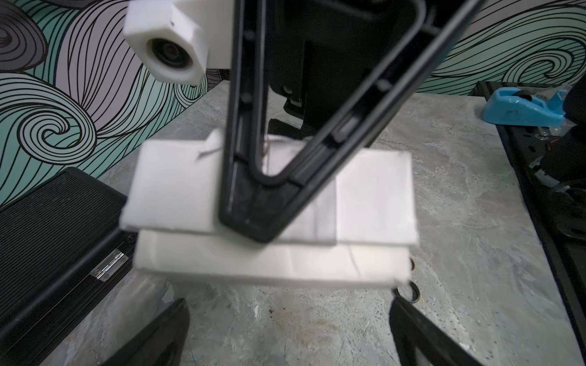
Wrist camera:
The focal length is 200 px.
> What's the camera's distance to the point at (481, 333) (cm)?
Around 19.4 cm.
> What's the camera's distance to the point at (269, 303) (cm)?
Around 23.2 cm.
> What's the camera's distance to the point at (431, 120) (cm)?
Around 41.7 cm.
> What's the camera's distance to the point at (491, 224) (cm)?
Around 26.3 cm.
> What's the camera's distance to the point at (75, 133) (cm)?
Around 40.5 cm.
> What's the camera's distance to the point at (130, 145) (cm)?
Around 49.5 cm.
